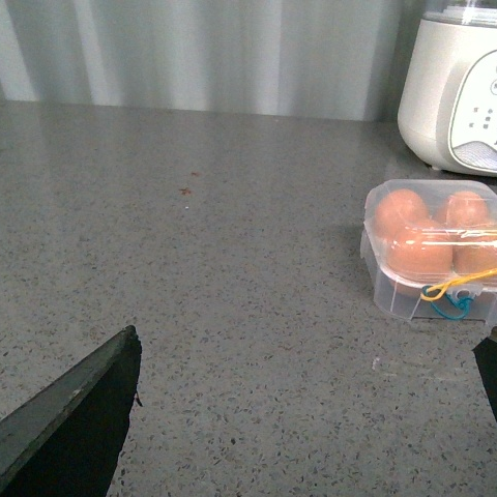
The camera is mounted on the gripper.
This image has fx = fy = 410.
Measured against the claw, the smooth orange-brown egg at column 402, row 207 lies right.
To be in line with the box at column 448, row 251, the fingertips should slide 101 millimeters right.
The axial distance from the jaws to the box is 144 millimeters.
Moving straight along its axis, the tool tip reaches the level of the smooth orange-brown egg at column 402, row 207 after 183 millimeters.
